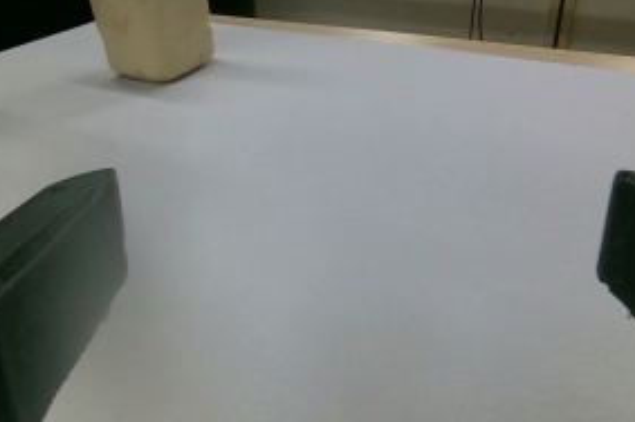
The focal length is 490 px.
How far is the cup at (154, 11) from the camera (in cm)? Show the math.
Real size ≈ 9.6 cm
Edges: (98, 23), (208, 1)
Size in pixels = √((208 − 98)² + (23 − 1)²) = 112 px
Depth = focal length × real size / size in pixels = 490 × 9.6 / 112 = 42.0 cm
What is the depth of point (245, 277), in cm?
21.5
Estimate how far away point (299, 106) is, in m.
0.37
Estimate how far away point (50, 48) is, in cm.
56.5
